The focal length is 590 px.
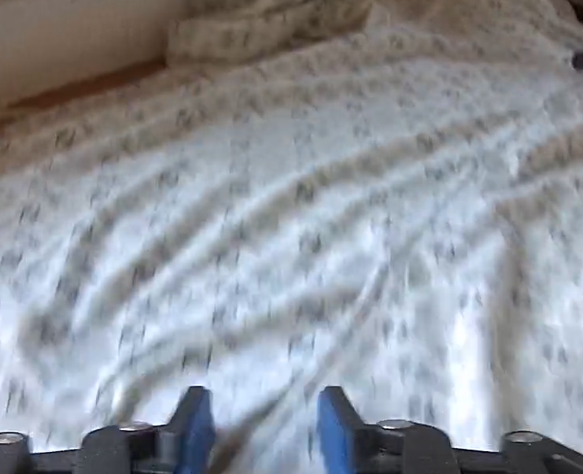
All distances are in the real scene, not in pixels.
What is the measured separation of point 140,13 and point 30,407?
0.337 meters

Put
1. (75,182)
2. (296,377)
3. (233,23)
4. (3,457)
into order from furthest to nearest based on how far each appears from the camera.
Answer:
(233,23), (75,182), (296,377), (3,457)

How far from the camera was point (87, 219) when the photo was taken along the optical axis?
0.263 metres

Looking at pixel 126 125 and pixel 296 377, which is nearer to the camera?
pixel 296 377

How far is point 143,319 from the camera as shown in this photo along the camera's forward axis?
0.698 ft

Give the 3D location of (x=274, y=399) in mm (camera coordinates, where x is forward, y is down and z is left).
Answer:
(186, 52, 5)

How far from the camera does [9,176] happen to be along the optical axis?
11.67 inches

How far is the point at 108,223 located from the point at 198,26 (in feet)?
0.679

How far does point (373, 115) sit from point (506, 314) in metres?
0.167

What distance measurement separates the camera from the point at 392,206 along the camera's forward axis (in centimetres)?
26.9

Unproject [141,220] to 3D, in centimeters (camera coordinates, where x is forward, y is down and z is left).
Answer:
(26.4, -0.8, 6.8)

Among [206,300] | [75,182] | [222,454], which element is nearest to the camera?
[222,454]

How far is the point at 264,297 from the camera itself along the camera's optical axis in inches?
8.76

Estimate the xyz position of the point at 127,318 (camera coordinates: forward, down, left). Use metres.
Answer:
(0.213, 0.030, 0.061)

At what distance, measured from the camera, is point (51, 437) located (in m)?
0.168

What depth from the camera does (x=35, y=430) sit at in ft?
0.559

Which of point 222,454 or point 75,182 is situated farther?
point 75,182

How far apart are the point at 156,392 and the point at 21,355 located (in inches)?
2.18

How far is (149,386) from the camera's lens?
0.188 metres

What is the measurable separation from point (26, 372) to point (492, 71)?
365mm

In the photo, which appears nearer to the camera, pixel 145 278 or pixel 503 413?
pixel 503 413

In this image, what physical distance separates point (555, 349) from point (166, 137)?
232mm

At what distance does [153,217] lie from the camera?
0.867ft
